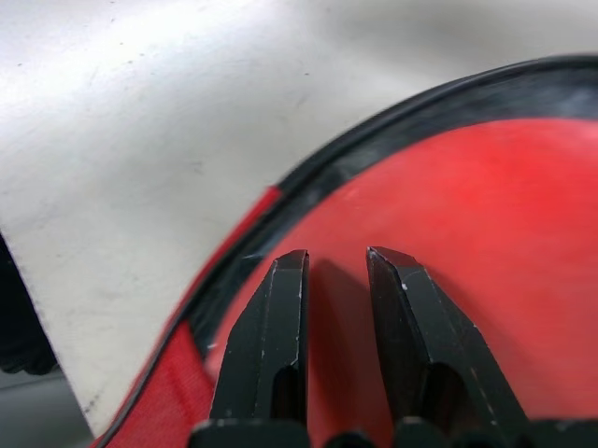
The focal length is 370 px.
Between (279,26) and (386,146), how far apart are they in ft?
0.38

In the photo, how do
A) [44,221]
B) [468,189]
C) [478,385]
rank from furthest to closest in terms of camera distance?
[44,221], [468,189], [478,385]

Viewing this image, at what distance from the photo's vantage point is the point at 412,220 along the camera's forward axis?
0.11 metres

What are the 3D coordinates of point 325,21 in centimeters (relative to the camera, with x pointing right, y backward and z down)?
(1.7, -19.4, -10.8)

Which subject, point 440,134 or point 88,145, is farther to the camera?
point 88,145

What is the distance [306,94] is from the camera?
0.556ft

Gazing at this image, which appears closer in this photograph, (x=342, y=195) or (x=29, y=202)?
(x=342, y=195)

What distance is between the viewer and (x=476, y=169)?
0.380 feet

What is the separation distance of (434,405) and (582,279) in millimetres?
61

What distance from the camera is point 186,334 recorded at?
0.342 feet

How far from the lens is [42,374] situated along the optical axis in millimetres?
120

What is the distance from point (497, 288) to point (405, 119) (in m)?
0.06

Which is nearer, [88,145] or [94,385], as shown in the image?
[94,385]

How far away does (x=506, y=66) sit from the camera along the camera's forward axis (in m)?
0.16

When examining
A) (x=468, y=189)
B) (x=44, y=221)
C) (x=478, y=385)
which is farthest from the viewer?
(x=44, y=221)

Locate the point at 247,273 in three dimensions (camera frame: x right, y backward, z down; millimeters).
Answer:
(-14, -110, 15)

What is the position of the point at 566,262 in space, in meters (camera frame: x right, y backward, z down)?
(0.074, -0.098, 0.011)

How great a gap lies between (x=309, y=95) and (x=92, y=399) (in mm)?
145

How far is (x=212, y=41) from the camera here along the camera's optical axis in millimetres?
197

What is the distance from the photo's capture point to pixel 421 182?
0.381 ft

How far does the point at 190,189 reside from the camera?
15.0 cm

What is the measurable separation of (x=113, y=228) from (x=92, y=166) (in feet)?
0.12
